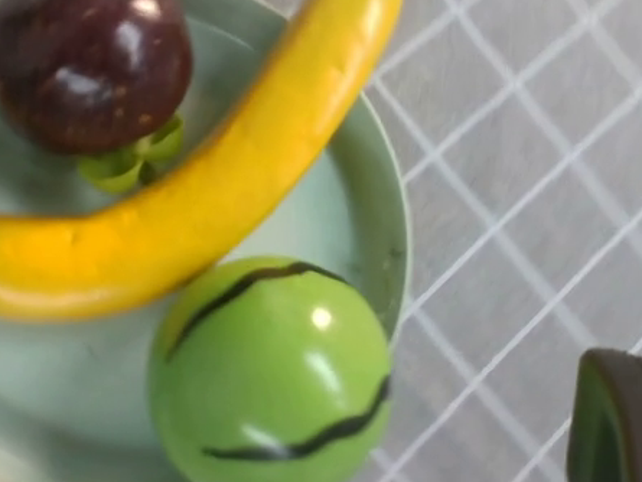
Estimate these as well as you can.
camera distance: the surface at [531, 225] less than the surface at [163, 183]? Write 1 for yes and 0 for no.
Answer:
0
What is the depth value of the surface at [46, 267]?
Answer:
26.2 cm
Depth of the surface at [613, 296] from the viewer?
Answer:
35.5 cm
